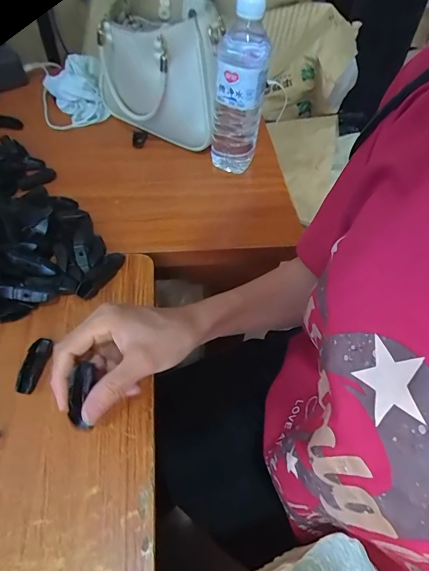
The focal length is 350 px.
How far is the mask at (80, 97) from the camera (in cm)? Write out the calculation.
Edges: (76, 54), (76, 128)
Real size ≈ 13.2 cm
Apparent size = 128 − 54 = 74 px
Distance from the camera = focal length × real size / apparent size = 350 × 13.2 / 74 = 62.4 cm
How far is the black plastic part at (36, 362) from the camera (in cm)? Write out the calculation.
Edges: (47, 338), (19, 393)
Real size ≈ 5.9 cm
Apparent size = √((47 − 19)² + (393 − 338)²) = 62 px
Distance from the camera = focal length × real size / apparent size = 350 × 5.9 / 62 = 33.3 cm
